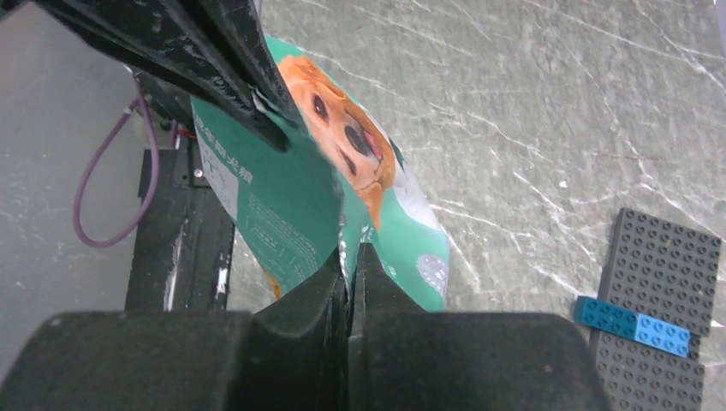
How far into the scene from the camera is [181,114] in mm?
391

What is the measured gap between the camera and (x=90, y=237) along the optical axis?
0.46 metres

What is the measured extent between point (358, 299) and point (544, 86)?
0.55 m

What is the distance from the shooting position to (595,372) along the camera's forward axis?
31 mm

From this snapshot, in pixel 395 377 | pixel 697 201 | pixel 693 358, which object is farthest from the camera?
pixel 697 201

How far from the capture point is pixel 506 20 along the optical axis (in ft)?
1.83

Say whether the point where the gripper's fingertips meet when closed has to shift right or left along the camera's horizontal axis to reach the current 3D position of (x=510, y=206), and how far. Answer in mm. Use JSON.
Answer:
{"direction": "right", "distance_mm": 192}

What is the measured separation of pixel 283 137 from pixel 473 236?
384 mm

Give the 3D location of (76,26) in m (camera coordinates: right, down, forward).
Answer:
(-0.094, -0.057, 0.118)

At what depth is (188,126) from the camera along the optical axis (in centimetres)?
47.0

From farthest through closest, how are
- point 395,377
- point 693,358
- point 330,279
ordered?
1. point 693,358
2. point 330,279
3. point 395,377

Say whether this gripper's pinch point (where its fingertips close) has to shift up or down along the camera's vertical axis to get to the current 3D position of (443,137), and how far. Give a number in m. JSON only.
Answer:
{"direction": "up", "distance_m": 0.110}

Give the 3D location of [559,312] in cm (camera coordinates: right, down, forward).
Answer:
(23.8, 13.6, 46.4)

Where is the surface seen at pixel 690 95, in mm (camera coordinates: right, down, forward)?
(471, -159, 540)

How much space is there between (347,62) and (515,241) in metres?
0.34

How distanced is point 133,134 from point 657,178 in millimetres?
717

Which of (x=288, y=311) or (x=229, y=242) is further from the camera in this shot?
(x=229, y=242)

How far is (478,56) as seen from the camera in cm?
54.1

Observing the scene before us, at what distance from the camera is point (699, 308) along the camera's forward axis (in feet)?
1.48

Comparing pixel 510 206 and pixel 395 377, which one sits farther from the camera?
pixel 510 206

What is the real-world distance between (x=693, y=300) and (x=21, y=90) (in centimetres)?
91.3

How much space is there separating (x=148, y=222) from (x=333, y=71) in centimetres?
31.6

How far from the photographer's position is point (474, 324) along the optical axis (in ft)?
0.11

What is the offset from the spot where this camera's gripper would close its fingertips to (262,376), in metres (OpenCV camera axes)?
(-0.006, 0.000, -0.109)

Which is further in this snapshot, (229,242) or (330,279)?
(229,242)

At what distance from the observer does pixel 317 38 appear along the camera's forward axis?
0.54m

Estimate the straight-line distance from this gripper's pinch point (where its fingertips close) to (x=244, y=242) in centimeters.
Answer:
35.6
